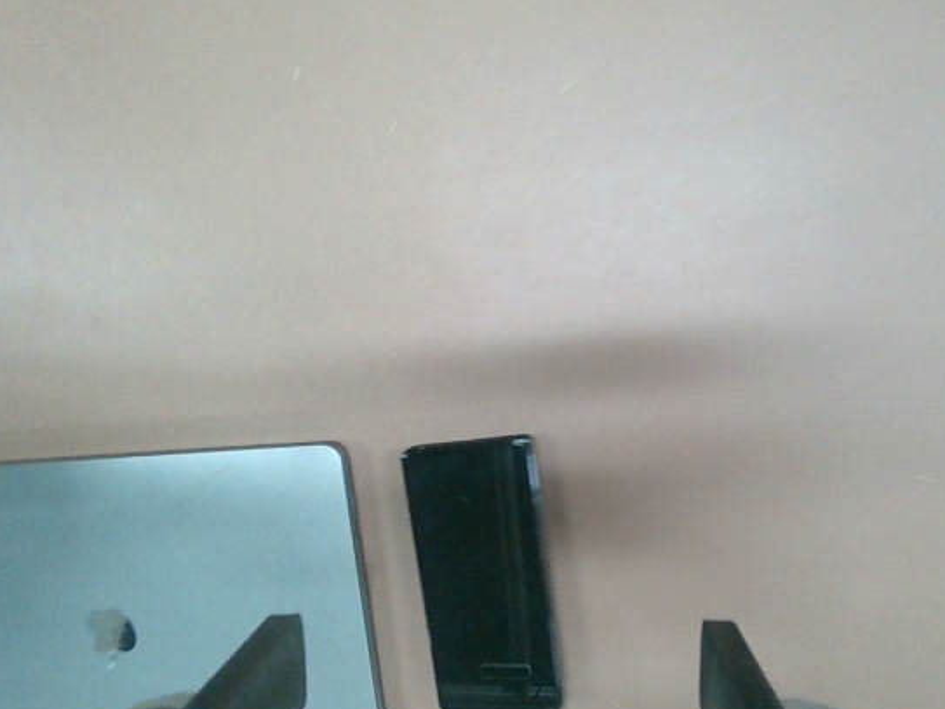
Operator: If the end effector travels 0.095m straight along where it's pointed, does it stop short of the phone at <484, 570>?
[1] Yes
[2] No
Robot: 1
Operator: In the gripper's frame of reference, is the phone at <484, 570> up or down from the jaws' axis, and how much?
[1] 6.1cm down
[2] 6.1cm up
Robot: 1
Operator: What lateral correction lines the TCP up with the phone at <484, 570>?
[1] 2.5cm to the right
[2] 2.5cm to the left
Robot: 2
